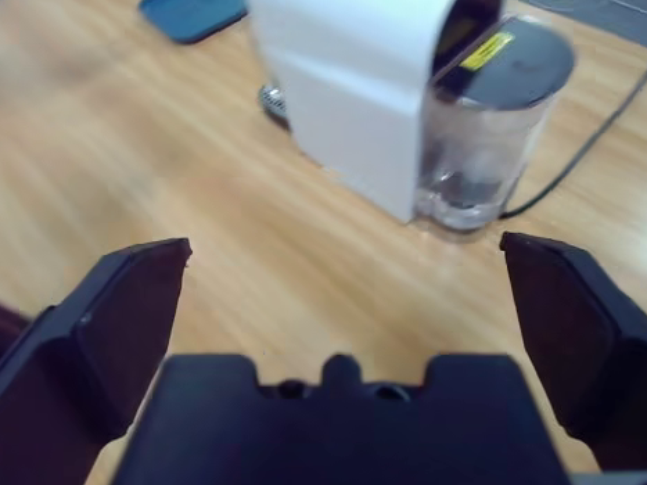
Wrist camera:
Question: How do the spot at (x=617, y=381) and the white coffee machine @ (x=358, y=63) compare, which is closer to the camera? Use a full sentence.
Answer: Of the spot at (x=617, y=381) and the white coffee machine @ (x=358, y=63), the shallower in depth is the spot at (x=617, y=381).

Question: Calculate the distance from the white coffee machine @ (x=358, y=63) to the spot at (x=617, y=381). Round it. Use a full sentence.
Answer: Measured in 3D, the distance from the white coffee machine @ (x=358, y=63) to the spot at (x=617, y=381) is 29 centimeters.

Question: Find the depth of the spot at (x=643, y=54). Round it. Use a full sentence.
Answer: The spot at (x=643, y=54) is at a depth of 52 centimeters.

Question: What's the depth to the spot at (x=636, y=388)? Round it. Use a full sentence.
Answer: The spot at (x=636, y=388) is at a depth of 7 centimeters.

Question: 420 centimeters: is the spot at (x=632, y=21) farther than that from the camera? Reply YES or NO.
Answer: NO.

